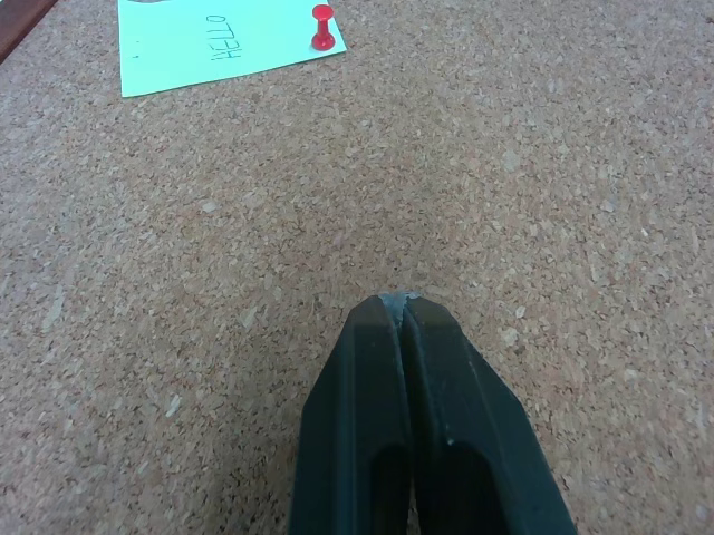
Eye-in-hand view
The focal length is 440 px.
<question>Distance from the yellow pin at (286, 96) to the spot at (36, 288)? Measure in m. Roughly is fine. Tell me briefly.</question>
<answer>No yellow pin in view, so I can't say.</answer>
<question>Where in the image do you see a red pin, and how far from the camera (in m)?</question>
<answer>(325, 26), 0.14 m</answer>
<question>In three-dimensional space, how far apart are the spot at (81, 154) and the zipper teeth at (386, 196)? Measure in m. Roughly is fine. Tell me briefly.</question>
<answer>No zipper teeth in view, so I can't say.</answer>
